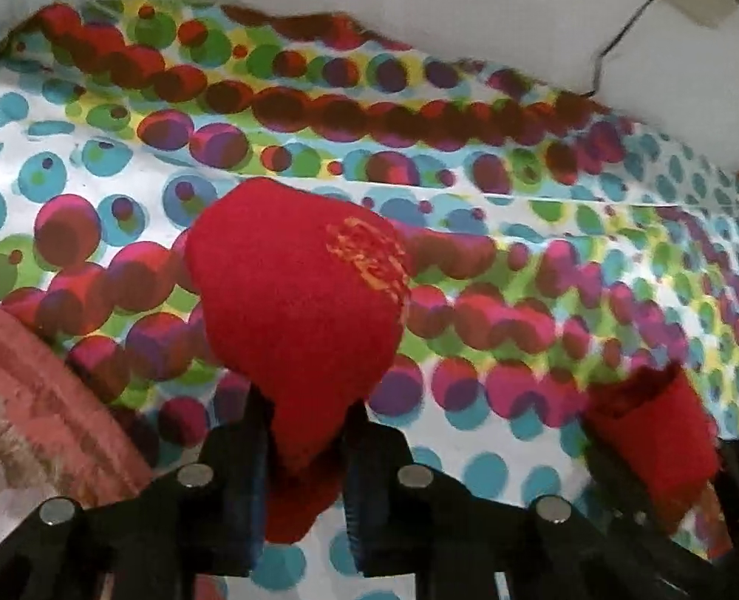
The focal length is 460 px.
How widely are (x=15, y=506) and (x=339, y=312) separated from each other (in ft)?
0.42

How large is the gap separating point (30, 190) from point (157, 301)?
8.1 cm

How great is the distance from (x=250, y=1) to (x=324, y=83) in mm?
67

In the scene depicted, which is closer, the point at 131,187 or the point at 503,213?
the point at 131,187

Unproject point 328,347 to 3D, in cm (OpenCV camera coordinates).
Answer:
(-0.9, 1.1, 10.0)

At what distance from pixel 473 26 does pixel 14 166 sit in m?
0.26

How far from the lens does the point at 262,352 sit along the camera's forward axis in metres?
0.10

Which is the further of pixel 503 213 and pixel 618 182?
pixel 618 182

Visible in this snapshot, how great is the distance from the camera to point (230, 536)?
0.06 m

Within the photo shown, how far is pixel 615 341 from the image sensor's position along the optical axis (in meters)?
0.24

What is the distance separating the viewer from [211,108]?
0.21 metres

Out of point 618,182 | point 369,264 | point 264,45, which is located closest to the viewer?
point 369,264

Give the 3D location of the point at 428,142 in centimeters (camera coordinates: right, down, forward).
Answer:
(3.5, -8.6, 23.8)

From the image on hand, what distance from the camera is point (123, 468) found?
12.3cm

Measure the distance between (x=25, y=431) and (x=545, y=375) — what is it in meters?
0.24

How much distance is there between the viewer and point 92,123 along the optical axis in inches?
7.19

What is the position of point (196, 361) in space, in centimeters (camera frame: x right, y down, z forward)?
(-7.0, 2.6, 17.6)

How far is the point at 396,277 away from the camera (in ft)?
0.38

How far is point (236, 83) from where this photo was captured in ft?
0.72

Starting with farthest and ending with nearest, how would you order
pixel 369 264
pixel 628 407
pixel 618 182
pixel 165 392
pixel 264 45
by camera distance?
1. pixel 618 182
2. pixel 264 45
3. pixel 628 407
4. pixel 165 392
5. pixel 369 264

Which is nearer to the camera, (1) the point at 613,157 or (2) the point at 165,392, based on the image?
(2) the point at 165,392

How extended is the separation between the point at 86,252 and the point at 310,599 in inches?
7.14

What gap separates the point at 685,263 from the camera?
27.2 cm
